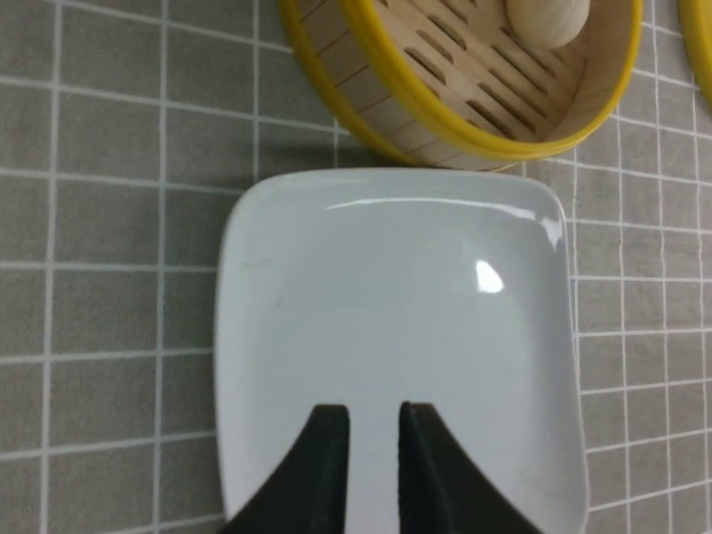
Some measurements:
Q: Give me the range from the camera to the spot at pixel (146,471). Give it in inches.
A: 12.3 in from the camera.
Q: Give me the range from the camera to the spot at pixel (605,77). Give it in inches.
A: 16.2 in from the camera.
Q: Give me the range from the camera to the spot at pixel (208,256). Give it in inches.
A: 13.2 in from the camera.
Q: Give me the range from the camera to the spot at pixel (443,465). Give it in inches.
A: 3.6 in from the camera.
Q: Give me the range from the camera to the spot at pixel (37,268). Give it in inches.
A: 11.6 in from the camera.
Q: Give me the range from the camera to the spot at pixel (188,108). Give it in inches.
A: 13.2 in from the camera.
